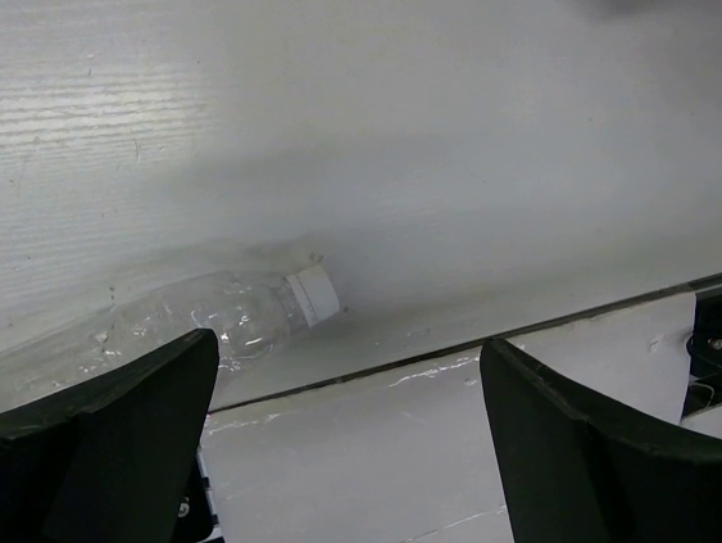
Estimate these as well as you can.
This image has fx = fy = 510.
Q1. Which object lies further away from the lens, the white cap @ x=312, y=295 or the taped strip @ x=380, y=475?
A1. The taped strip sits farther back.

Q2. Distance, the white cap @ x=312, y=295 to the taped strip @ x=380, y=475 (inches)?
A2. approx 7 inches

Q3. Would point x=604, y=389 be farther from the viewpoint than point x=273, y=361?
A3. yep

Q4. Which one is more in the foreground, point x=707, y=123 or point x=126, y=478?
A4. Closer: point x=126, y=478

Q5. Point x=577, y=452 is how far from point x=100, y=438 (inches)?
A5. My estimate is 3 inches.

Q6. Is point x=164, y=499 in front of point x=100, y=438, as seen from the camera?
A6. nope

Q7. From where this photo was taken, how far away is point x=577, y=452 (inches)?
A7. Point x=577, y=452 sits about 3 inches away.

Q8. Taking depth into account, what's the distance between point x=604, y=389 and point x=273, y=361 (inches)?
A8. I get 11 inches.

